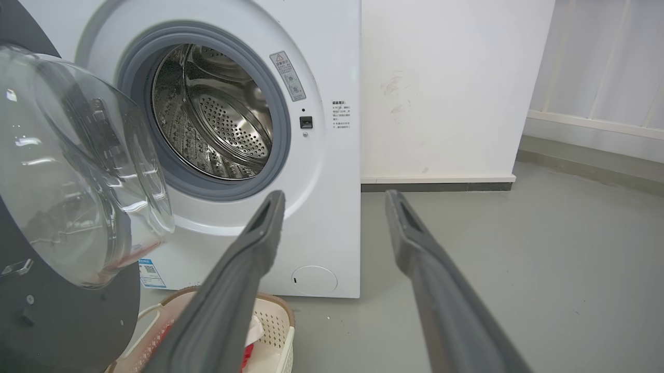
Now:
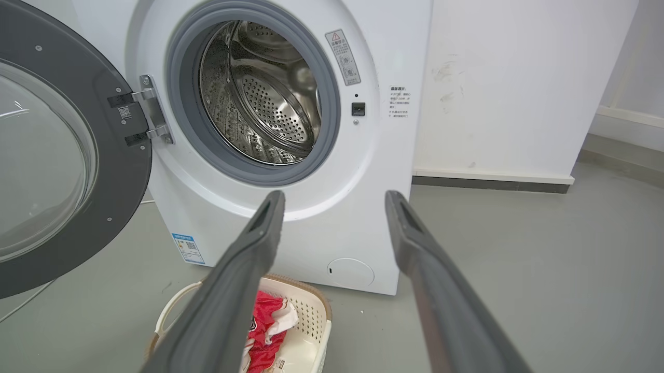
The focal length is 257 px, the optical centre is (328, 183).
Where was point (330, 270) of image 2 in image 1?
[294, 280]
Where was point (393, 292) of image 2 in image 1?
[357, 295]
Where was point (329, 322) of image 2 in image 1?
[292, 328]
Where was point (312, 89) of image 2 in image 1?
[267, 106]
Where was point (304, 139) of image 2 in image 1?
[265, 154]
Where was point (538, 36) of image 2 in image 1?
[470, 52]
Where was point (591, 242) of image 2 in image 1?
[533, 232]
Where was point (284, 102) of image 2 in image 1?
[243, 120]
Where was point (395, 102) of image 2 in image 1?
[337, 115]
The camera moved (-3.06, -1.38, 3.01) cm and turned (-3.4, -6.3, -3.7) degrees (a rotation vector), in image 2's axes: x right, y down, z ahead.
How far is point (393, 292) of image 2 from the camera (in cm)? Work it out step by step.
In image 1: (357, 295)
Lens distortion: small
With the camera's turn undone = (357, 295) rotated by (3.4, 6.3, 3.7) degrees = (378, 282)
Shift in x = 378 - 393 = -15 px
Pixels from centre = 378 - 328 = 50 px
Depth = (focal length × move right - pixels from centre × move ahead) / shift = (257 × (-3.06) - 50 × 3.01) / (-15) = (-786.42 - 150.5) / (-15) = -936.92 / (-15) = 62.5 cm
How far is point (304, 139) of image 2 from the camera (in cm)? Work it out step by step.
In image 1: (265, 154)
Lens distortion: small
With the camera's turn undone = (265, 154) rotated by (3.4, 6.3, 3.7) degrees = (296, 136)
Shift in x = 296 - 304 = -8 px, too small to triangulate
Estimated depth ≈ 89.1 cm
